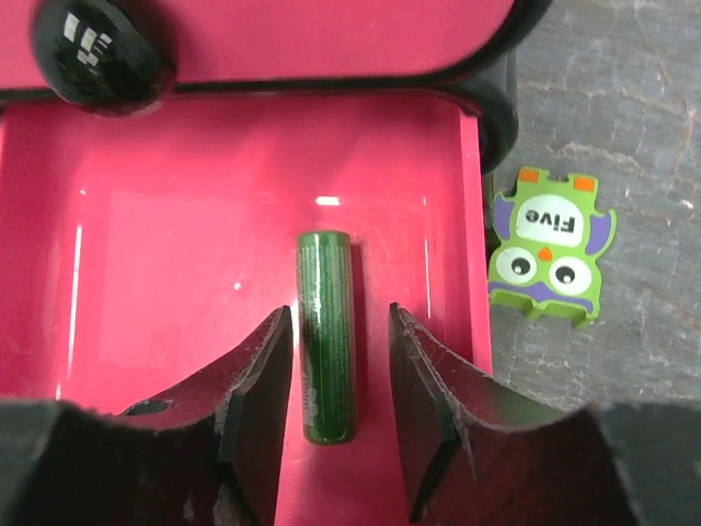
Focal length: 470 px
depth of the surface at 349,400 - 14.9 centimetres
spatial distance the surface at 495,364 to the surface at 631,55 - 19.3 centimetres
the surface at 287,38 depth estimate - 11.2 centimetres
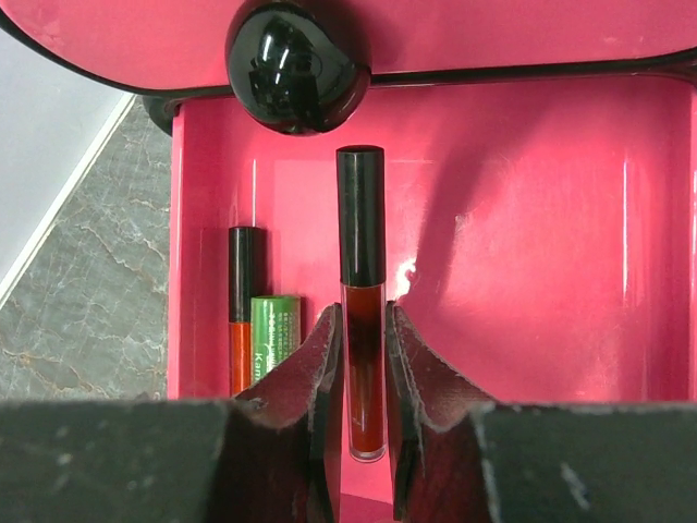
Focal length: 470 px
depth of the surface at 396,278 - 17.3 centimetres
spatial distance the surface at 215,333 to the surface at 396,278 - 7.8 centimetres
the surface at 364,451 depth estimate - 15.6 centimetres
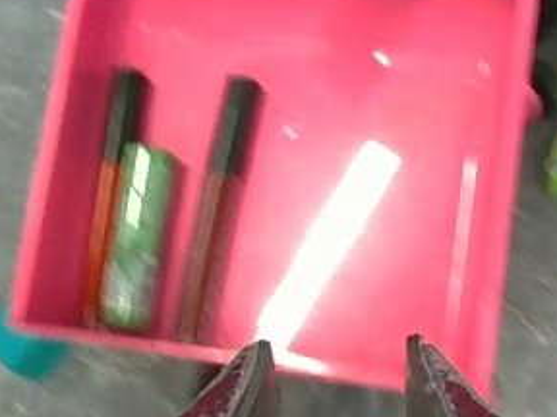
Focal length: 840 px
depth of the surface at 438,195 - 29.8 centimetres
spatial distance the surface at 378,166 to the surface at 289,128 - 3.8 centimetres
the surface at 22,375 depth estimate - 35.8 centimetres
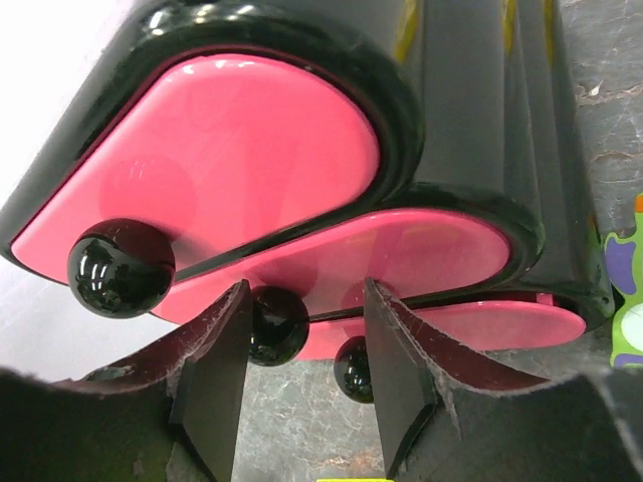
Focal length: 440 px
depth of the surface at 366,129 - 8.1 centimetres
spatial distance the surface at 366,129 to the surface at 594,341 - 14.5 centimetres
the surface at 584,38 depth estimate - 23.3 centimetres
